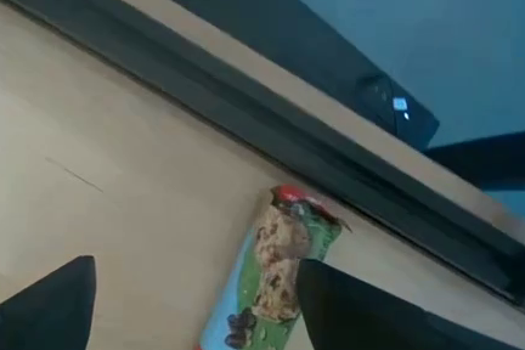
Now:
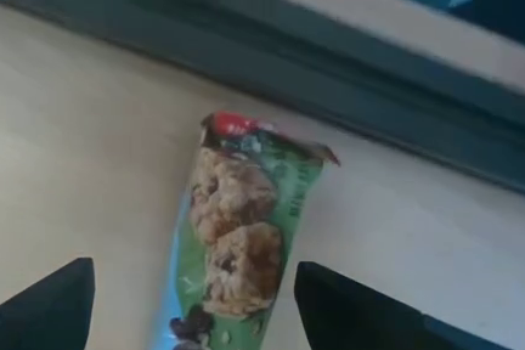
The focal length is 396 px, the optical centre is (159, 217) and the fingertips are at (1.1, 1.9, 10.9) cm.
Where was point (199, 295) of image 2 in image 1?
[250, 300]
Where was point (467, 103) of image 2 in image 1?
[435, 211]
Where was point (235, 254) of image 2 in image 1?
[279, 276]
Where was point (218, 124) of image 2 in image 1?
[282, 192]
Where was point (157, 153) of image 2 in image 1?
[234, 203]
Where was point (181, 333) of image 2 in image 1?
[234, 326]
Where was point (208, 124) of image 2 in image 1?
[274, 191]
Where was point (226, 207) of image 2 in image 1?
[280, 244]
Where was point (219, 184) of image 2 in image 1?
[277, 229]
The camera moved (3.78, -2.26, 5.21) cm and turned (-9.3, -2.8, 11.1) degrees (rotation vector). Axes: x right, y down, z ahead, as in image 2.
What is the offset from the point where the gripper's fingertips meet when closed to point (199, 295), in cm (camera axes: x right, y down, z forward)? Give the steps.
Same point in image 1: (250, 300)
Lens distortion: small
With the camera's turn undone = (250, 300) rotated by (9.3, 2.8, -11.1) degrees = (277, 215)
Shift in y = 215 − 295 = -80 px
Pixels from centre = 215 − 217 = -2 px
Depth = (focal length × move down − pixels from centre × move ahead) / shift = (396 × (-2.26) − (-2) × 5.21) / (-80) = (-894.96 − (-10.42)) / (-80) = -884.54 / (-80) = 11.1 cm
Right of the camera = (x − centre x) × depth / focal length = (199 − 159) × 11.1 / 396 = 1.1 cm
Down from the camera = (y − centre y) × depth / focal length = (295 − 217) × 11.1 / 396 = 2.2 cm
Offset = (right, down, depth) − fingertips = (1.1, 2.2, 11.1) − (1.1, 1.9, 10.9) = (0.0, 0.3, 0.2) cm
Is that point where the fingertips would close? yes
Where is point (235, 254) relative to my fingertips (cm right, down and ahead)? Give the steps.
Same point in image 1: (279, 276)
Lens distortion: small
With the camera's turn undone = (279, 276) rotated by (9.3, 2.8, -11.1) degrees = (303, 186)
Shift in x = 303 − 235 = 68 px
Pixels from centre = 303 − 159 = 144 px
Depth = (focal length × move right − pixels from centre × move ahead) / shift = (396 × 3.78 − 144 × 5.21) / 68 = (1496.88 − 750.24) / 68 = 746.64 / 68 = 11.0 cm
Right of the camera = (x − centre x) × depth / focal length = (235 − 159) × 11.0 / 396 = 2.1 cm
Down from the camera = (y − centre y) × depth / focal length = (254 − 217) × 11.0 / 396 = 1.0 cm
Offset = (right, down, depth) − fingertips = (2.1, 1.0, 11.0) − (1.1, 1.9, 10.9) = (1.0, -0.9, 0.1) cm
Is that point where the fingertips would close? yes
